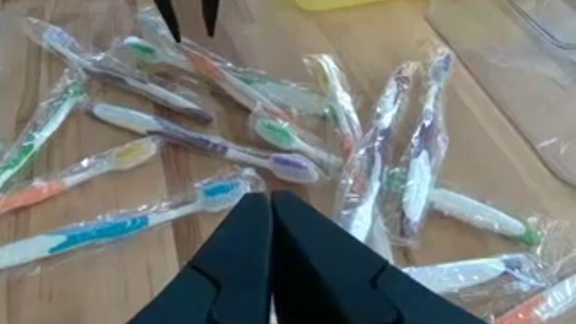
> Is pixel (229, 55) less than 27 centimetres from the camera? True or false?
False.
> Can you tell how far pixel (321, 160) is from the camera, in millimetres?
379 millimetres.
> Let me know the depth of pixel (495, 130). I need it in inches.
16.1 inches.
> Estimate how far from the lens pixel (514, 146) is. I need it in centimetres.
39.9 centimetres.
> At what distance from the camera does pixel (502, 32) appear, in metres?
0.489 metres.
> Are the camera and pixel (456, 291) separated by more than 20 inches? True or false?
False.
